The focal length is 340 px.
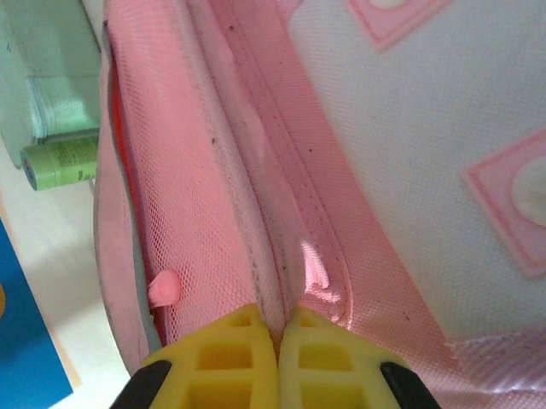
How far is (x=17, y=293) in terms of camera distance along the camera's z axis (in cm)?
52.7

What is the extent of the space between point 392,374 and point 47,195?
65.0cm

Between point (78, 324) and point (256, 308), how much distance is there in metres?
0.620

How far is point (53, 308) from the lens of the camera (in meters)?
0.557

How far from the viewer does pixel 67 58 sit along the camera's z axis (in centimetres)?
37.3

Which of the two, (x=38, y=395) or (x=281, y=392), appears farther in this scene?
(x=38, y=395)

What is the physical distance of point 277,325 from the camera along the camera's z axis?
7.8cm

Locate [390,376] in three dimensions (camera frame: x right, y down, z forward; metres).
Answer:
(0.021, 0.031, 0.059)

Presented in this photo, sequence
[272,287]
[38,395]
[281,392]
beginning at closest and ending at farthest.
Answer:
[281,392], [272,287], [38,395]

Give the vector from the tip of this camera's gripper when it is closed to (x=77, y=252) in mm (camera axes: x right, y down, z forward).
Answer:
(-345, 52, 495)

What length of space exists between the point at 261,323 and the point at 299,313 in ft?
0.036

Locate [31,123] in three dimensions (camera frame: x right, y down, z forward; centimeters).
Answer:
(-25.8, -8.7, 35.7)

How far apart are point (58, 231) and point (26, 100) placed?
0.292m

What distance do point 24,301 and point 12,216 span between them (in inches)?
5.44

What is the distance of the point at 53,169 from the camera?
1.172 ft

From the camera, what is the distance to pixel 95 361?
0.591 meters

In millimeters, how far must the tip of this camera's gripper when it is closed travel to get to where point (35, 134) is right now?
387

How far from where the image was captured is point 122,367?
24.46 inches

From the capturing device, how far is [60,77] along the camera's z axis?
0.367m

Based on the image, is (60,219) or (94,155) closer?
(94,155)

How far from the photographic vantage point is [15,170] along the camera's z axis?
1.772 feet

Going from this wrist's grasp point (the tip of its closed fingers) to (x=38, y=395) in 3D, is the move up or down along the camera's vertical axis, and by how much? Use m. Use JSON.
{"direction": "down", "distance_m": 0.273}

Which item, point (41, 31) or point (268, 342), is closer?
point (268, 342)

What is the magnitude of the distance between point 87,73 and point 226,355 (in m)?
0.414

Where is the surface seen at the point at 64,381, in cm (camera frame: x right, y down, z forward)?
(-34.8, 29.7, 55.7)

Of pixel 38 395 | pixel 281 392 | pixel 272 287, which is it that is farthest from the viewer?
pixel 38 395

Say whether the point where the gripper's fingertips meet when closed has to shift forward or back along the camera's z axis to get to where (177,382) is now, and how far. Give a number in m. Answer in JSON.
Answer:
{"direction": "back", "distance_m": 0.036}
